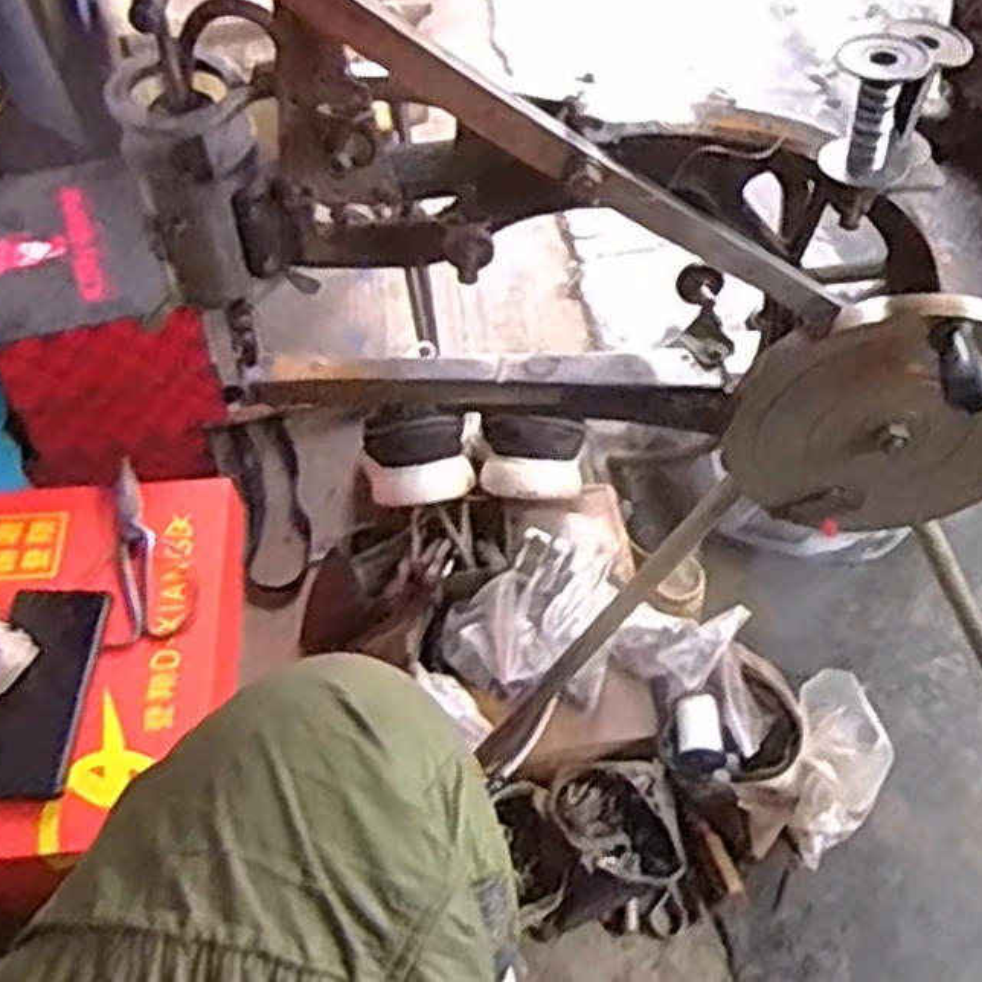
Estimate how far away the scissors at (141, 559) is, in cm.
87.2
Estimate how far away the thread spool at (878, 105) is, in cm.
47.8
